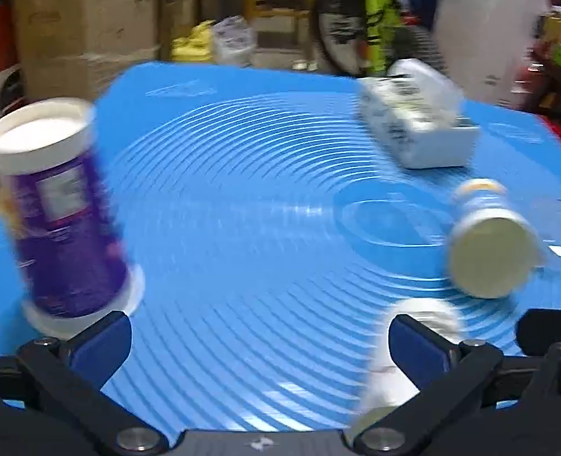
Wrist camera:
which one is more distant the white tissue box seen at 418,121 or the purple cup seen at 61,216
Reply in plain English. Measured from the camera, the farther of the white tissue box seen at 418,121 and the purple cup seen at 61,216 is the white tissue box.
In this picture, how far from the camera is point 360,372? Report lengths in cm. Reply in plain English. In this image, the depth of point 360,372 is roughly 23.5 centimeters.
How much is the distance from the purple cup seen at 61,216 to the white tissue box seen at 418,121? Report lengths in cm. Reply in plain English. In the real scene, the purple cup seen at 61,216 and the white tissue box seen at 418,121 are separated by 33.6 centimeters, point to point.
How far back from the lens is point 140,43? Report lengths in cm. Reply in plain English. The picture puts point 140,43 at a depth of 112.3 centimeters.
